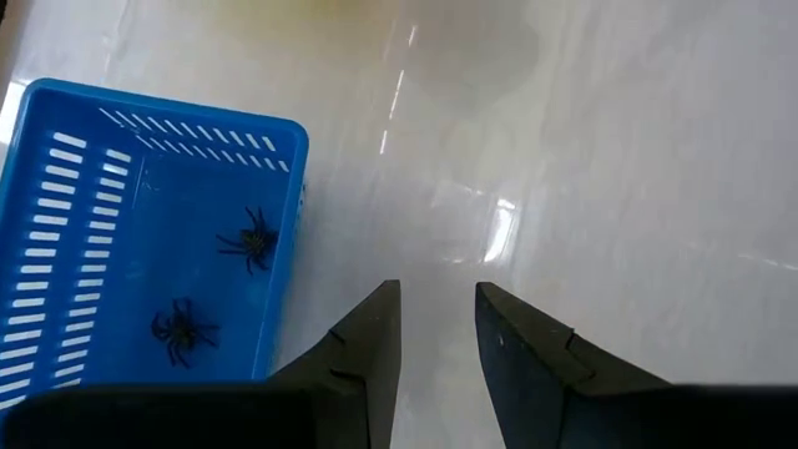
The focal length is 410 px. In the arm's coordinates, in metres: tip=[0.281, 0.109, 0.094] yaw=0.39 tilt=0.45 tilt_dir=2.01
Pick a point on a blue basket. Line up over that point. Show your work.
Blue basket: pixel (75, 225)
Spot straight below the gripper: (427, 285)
Offset right in the image ≈ -0.162 m
Offset up in the image ≈ 0.029 m
Image right, in the arm's axes = (cos(yaw), sin(yaw)) = (cos(0.39), sin(0.39)) = (0.925, 0.380)
Image up, in the arm's axes = (-sin(yaw), cos(yaw)) = (-0.380, 0.925)
Move = offset right · image right + offset up · image up = -0.162 · (0.925, 0.380) + 0.029 · (-0.380, 0.925) = (-0.161, -0.035) m
Goal = tip + move = (0.281, 0.109) + (-0.161, -0.035) = (0.120, 0.074) m
Length of the move = √((-0.161)² + (-0.035)²) = 0.165 m
Lined up already (within 0.02 m)? 0.165 ≥ 0.02, so no
